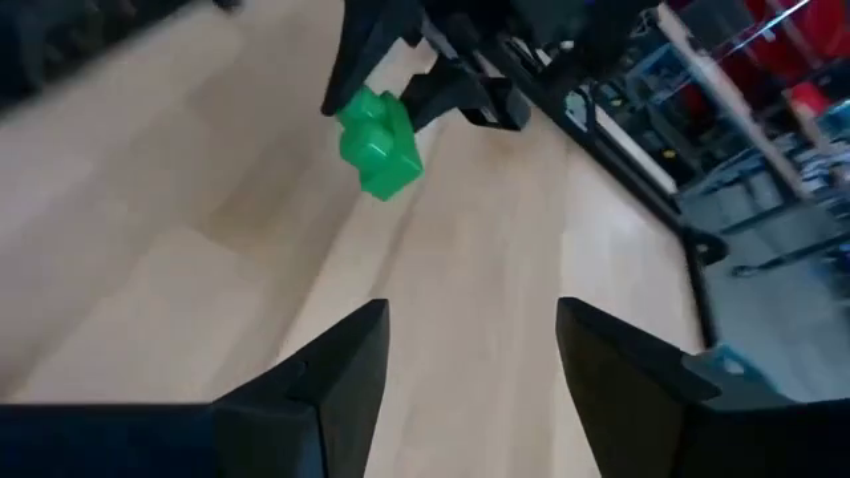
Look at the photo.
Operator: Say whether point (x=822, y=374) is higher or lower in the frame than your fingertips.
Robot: Lower.
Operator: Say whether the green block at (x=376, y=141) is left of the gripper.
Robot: Yes.
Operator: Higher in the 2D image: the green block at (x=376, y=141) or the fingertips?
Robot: The green block at (x=376, y=141).
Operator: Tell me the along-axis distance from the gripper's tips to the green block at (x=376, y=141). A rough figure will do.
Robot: 14 centimeters.
